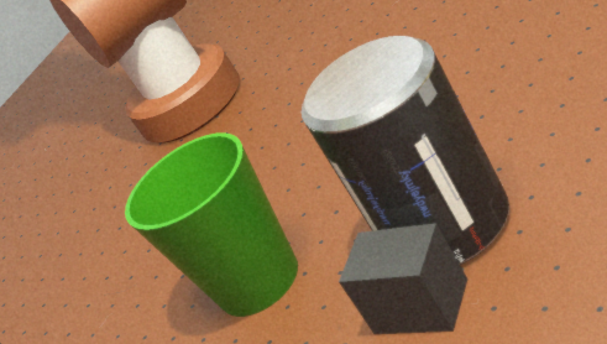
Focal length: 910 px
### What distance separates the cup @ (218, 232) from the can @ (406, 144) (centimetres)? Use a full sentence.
The estimated distance from the can @ (406, 144) to the cup @ (218, 232) is 12.1 centimetres.

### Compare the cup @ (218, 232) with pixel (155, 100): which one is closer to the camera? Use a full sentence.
Of the cup @ (218, 232) and pixel (155, 100), nearest the camera position is the cup @ (218, 232).

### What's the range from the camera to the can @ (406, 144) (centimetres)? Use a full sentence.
The depth at the can @ (406, 144) is 44.1 centimetres.

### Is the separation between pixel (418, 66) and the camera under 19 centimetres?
Nope.

